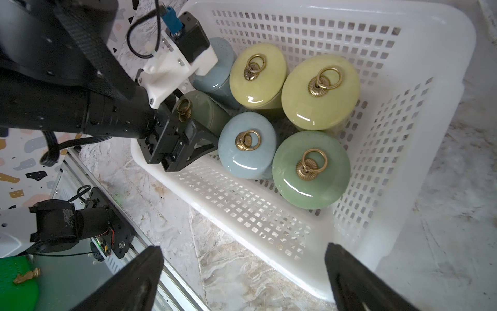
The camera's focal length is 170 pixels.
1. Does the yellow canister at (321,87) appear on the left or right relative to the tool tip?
Right.
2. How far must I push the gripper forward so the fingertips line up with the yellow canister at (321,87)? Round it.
13 centimetres.
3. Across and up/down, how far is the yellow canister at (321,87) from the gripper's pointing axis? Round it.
Right 8 centimetres; up 7 centimetres.
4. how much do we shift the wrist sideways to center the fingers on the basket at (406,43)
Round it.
Right 16 centimetres.
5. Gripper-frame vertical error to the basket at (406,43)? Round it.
Up 10 centimetres.
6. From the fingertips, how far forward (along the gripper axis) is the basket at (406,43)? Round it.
14 centimetres.
